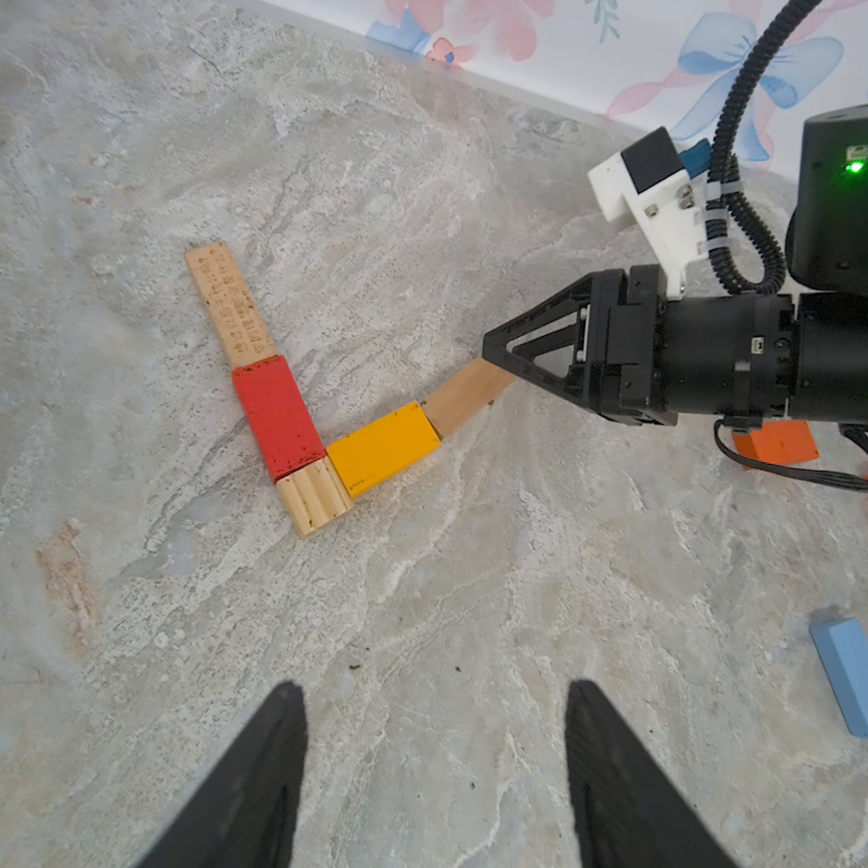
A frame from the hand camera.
In gripper-forward terms, how far away is the red block at (267, 386) from the tips?
=> roughly 198 mm
Do we move right or left to line up with the red block at (267, 386)?
=> left
